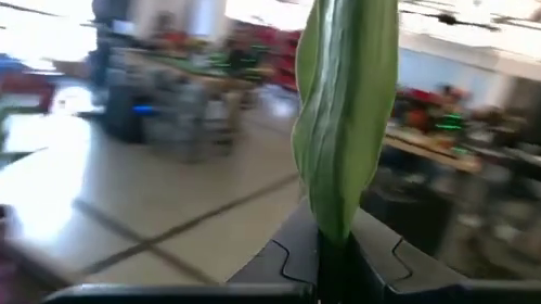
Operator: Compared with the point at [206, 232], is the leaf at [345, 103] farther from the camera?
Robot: no
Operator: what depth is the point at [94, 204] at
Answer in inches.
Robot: 92.3in
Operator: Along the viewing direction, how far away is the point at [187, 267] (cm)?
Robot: 194.7cm
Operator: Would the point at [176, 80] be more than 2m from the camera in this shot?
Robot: yes
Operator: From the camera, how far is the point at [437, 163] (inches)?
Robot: 106.6in
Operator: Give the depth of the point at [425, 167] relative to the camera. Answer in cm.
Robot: 278.1cm
